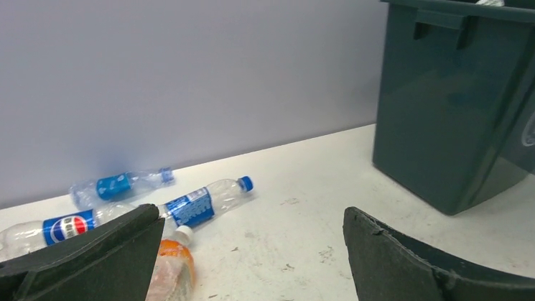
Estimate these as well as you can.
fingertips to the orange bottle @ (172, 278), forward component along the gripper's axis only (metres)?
Approximately 0.073 metres.

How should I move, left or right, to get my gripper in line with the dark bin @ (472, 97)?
Right.

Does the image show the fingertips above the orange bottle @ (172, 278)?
Yes.

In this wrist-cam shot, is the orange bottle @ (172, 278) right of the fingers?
No.

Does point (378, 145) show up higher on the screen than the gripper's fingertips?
Yes.

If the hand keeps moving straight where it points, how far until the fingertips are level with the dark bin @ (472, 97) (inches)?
Approximately 11.5 inches.

